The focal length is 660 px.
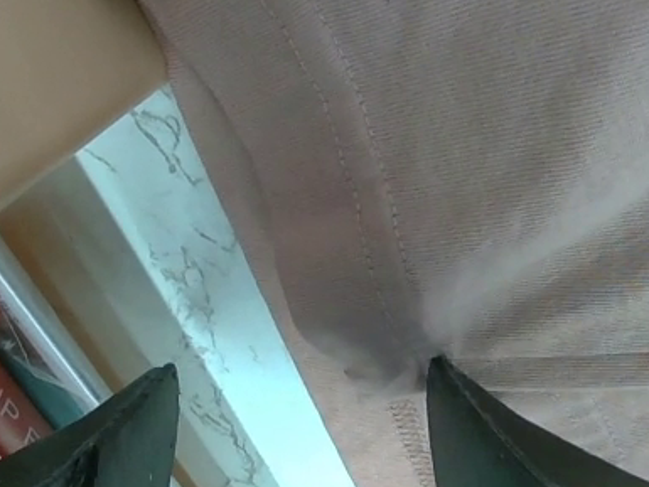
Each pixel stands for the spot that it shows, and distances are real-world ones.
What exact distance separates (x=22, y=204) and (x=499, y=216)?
0.356ft

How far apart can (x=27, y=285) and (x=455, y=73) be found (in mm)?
94

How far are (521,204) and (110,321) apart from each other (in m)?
0.106

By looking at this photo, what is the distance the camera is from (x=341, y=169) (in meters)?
0.129

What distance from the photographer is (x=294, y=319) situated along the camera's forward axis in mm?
152

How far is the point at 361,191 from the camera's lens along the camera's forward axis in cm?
13.0

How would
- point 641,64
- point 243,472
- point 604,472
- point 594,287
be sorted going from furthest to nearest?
point 243,472
point 594,287
point 641,64
point 604,472

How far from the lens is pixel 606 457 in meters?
0.153

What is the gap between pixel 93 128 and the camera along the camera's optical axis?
105 mm

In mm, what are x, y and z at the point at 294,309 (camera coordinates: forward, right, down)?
(150, -7, 15)

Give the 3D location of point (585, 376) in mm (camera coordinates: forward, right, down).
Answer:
(141, 56, 29)

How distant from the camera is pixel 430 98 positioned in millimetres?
118

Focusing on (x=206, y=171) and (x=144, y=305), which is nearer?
(x=206, y=171)

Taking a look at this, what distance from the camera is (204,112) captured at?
5.06 inches

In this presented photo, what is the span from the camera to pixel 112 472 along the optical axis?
0.309 ft

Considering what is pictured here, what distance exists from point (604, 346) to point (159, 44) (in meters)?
0.106

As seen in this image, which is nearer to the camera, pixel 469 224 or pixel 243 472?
pixel 469 224

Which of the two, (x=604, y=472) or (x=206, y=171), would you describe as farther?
(x=206, y=171)

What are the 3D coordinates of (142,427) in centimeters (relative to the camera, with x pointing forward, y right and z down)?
(11.2, -3.2, 3.2)

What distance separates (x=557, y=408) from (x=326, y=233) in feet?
0.218

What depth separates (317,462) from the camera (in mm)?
179

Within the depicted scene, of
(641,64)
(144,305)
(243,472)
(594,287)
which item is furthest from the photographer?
(243,472)

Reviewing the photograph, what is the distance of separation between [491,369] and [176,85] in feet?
0.292
